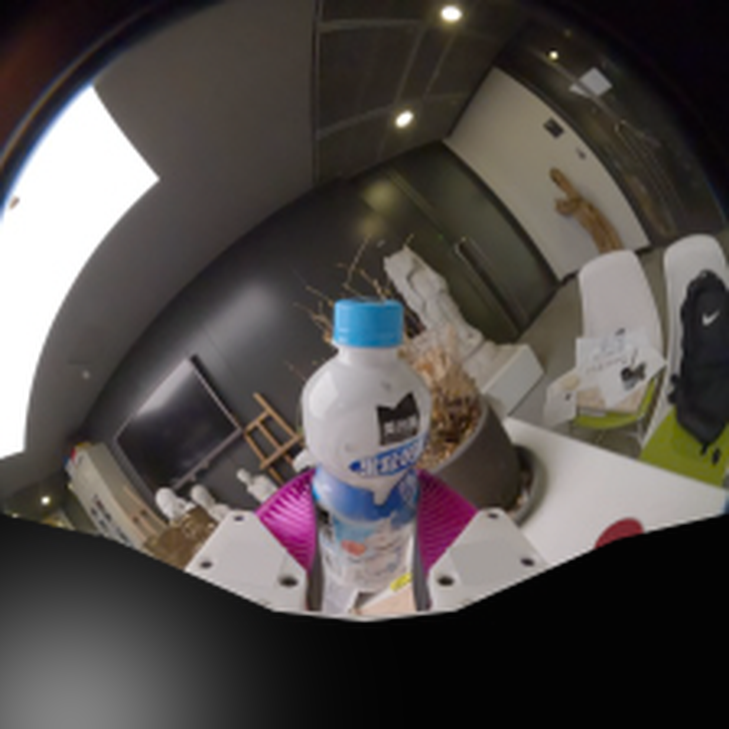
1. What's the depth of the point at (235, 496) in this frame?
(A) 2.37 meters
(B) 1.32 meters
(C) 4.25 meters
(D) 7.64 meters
(A) 2.37 meters
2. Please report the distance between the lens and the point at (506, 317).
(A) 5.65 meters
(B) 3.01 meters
(B) 3.01 meters
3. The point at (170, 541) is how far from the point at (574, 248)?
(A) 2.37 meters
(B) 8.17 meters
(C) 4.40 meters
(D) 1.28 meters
(C) 4.40 meters
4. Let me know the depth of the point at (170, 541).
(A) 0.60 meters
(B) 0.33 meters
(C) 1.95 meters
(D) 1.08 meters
(A) 0.60 meters
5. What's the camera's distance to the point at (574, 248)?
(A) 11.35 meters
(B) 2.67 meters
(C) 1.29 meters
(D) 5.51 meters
(B) 2.67 meters
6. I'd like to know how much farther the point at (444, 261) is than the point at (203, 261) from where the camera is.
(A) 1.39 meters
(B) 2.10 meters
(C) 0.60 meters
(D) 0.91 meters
(C) 0.60 meters
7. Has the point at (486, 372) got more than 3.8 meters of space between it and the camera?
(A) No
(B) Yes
(A) No
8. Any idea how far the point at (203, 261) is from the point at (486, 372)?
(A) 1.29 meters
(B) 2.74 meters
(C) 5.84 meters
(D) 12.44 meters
(B) 2.74 meters
